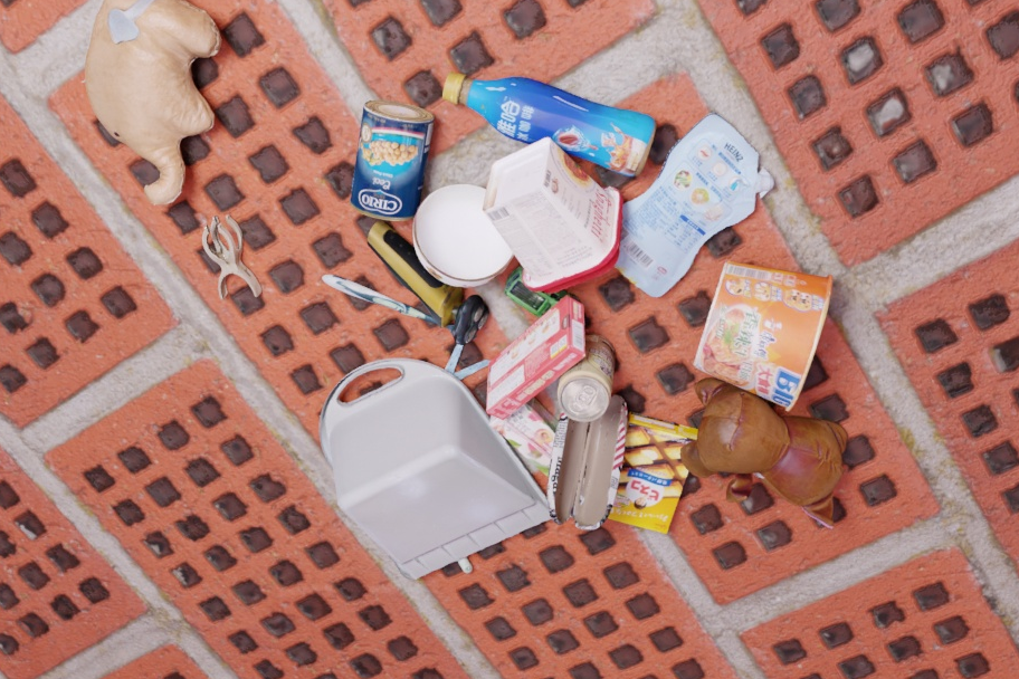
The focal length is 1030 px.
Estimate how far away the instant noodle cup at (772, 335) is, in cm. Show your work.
Edge pixels: (827, 276), (786, 409)
Actual size ≈ 14.8 cm
Size in the image = √((827 − 786)² + (409 − 276)²) = 139 px
Depth = focal length × actual size ÷ size in the image = 1030 × 14.8 ÷ 139 = 109.7 cm
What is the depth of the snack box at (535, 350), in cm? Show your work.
Edge pixels: (486, 403), (585, 318)
Actual size ≈ 14.5 cm
Size in the image = √((585 − 486)² + (403 − 318)²) = 130 px
Depth = focal length × actual size ÷ size in the image = 1030 × 14.5 ÷ 130 = 114.9 cm
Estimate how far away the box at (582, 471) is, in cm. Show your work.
Edge pixels: (611, 396), (593, 530)
Actual size ≈ 15.4 cm
Size in the image = √((611 − 593)² + (530 − 396)²) = 135 px
Depth = focal length × actual size ÷ size in the image = 1030 × 15.4 ÷ 135 = 117.5 cm
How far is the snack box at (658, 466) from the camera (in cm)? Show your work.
Edge pixels: (663, 420), (643, 528)
Actual size ≈ 13.2 cm
Size in the image = √((663 − 643)² + (528 − 420)²) = 110 px
Depth = focal length × actual size ÷ size in the image = 1030 × 13.2 ÷ 110 = 123.6 cm
